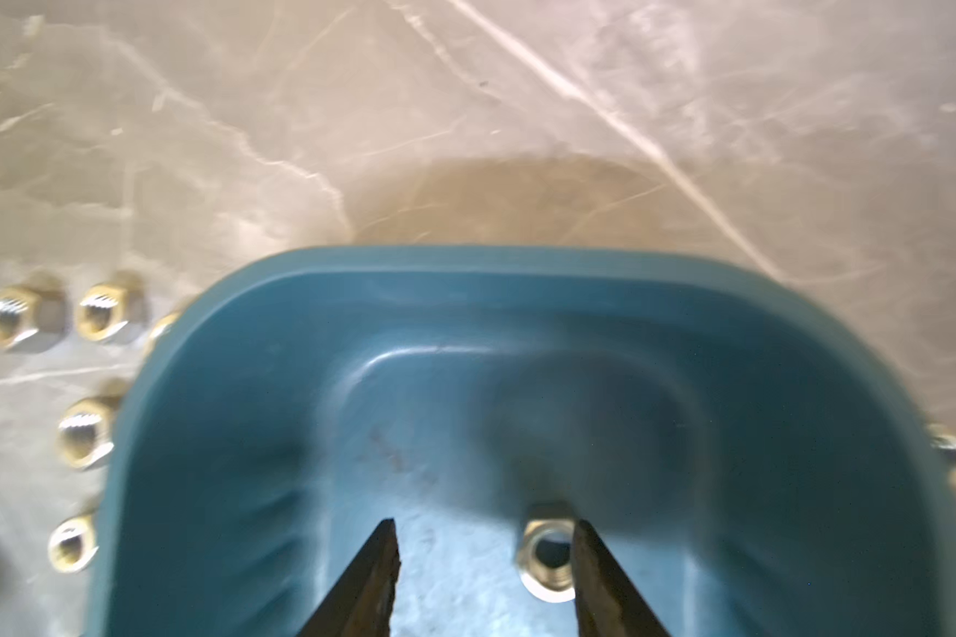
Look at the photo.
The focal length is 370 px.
The storage box at column 453, row 261 is fixed. To meet it, should the nut at column 546, row 559 go farther from the camera or closer to the camera? Reply with one of those two words.
Answer: Closer
Quick check: is the gripper on the right side of the nut at column 546, row 559? Yes or no?
Answer: No
On screen, relative to the nut at column 546, row 559, is the storage box at column 453, row 261 up or down?
Answer: Up
